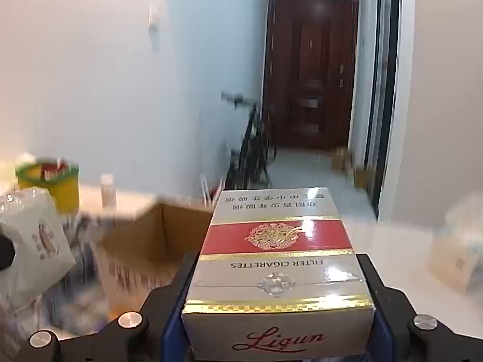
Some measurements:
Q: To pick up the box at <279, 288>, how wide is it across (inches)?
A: 2.2 inches
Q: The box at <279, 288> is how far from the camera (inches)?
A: 3.7 inches
